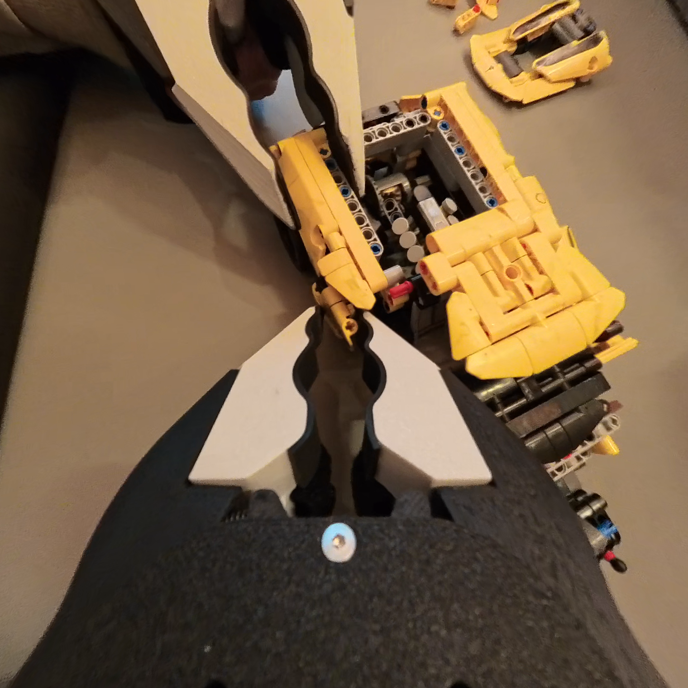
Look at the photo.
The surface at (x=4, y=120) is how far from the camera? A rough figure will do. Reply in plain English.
Close to 17 cm.
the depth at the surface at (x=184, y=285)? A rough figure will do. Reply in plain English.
17 cm, roughly.
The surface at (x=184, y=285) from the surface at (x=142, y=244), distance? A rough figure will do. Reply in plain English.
Looks like 4 cm.
